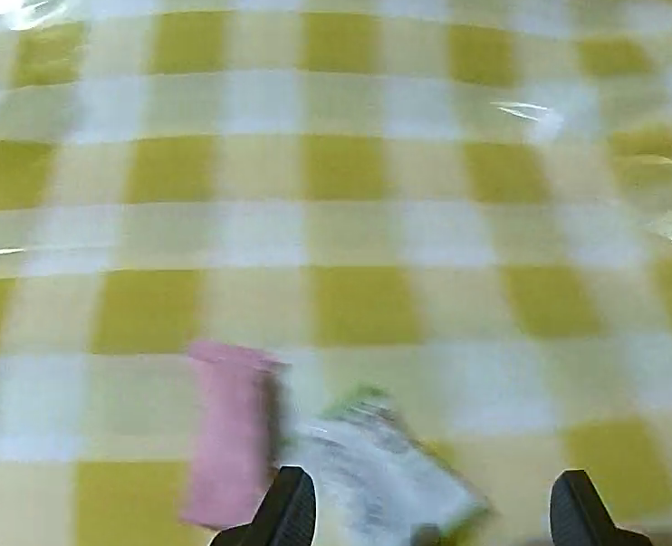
**Question:** Looking at this photo, what's the depth of the point at <34, 26> in cm? Digits only.
**Answer:** 35.4

**Question:** What is the distance between the camera and the white-and-green sachet in cm? Digits only.
**Answer:** 19.9

**Question:** Where in the image do you see the table, and how far from the camera (in cm)?
**Answer:** <350, 218>, 32.1 centimeters

**Question:** Find a pink oblong wrapper and give the pixel.
**Answer:** <229, 439>

